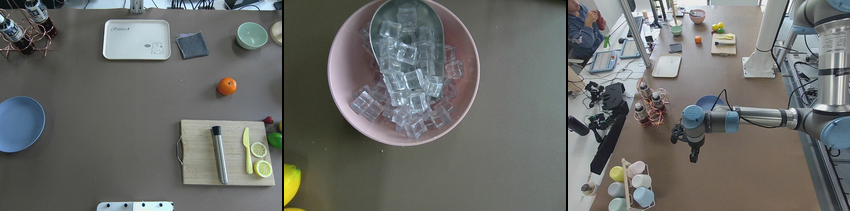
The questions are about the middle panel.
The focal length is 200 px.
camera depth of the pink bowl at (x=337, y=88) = 27.5cm.
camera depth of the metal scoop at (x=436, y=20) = 25.8cm.
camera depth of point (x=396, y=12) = 27.2cm.
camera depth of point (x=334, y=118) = 35.9cm.
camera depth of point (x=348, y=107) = 28.4cm.
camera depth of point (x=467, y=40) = 27.9cm.
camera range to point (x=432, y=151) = 36.5cm.
